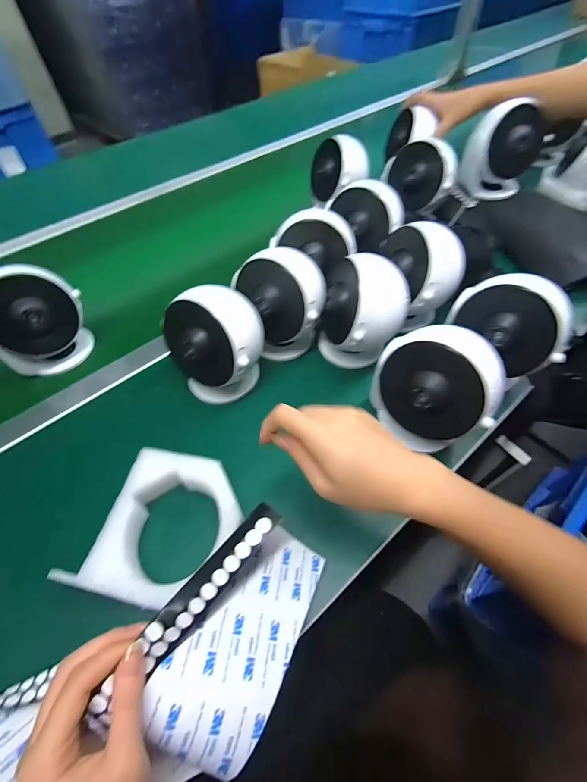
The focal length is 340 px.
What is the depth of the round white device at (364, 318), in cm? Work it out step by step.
Opposite edges: (362, 253), (362, 368)
Actual size ≈ 13.3 cm
Size in pixels = 368 - 253 = 115 px
Depth = focal length · actual size / size in pixels = 340 · 13.3 / 115 = 39.3 cm
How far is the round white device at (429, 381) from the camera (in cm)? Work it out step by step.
Opposite edges: (371, 389), (506, 389)
Actual size ≈ 13.2 cm
Size in pixels = 506 - 371 = 135 px
Depth = focal length · actual size / size in pixels = 340 · 13.2 / 135 = 33.2 cm
